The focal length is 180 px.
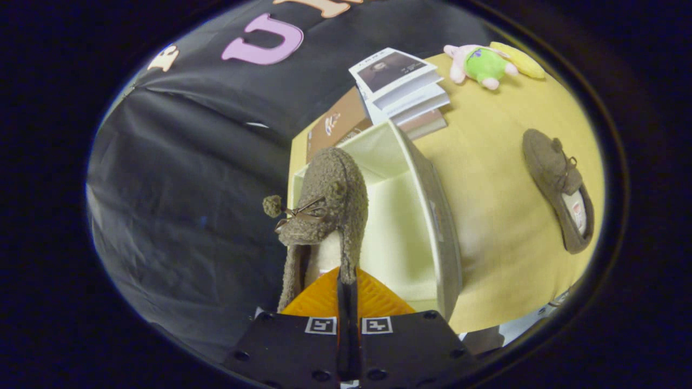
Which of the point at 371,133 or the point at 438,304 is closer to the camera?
the point at 438,304

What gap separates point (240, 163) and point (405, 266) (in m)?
0.851

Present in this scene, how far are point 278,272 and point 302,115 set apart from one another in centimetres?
93.3

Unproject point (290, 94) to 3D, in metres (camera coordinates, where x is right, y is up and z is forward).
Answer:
(-0.290, 0.592, 0.668)

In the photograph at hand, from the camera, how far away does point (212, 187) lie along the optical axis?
1.970ft

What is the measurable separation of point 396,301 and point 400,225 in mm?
237

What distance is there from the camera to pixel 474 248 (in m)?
0.222

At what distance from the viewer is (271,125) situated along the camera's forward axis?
2.709ft

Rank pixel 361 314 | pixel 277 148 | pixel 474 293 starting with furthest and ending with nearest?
1. pixel 277 148
2. pixel 474 293
3. pixel 361 314

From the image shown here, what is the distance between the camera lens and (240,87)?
1.769 feet

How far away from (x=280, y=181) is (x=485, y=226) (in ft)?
2.963

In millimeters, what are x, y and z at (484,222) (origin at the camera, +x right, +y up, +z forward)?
(214, -38, 222)

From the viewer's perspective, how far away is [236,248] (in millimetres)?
637

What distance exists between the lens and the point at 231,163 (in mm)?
697

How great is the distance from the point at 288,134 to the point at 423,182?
3.223 feet

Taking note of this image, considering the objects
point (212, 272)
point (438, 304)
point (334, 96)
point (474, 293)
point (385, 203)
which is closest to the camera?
point (438, 304)

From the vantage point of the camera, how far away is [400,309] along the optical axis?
0.079 meters

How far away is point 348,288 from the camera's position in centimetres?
10.6

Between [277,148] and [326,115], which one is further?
[277,148]

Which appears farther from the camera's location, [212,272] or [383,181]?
[212,272]

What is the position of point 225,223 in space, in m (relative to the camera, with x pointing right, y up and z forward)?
(-0.538, -0.111, 0.626)

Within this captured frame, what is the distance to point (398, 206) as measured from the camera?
1.069 ft

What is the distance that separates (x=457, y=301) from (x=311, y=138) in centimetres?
67.9
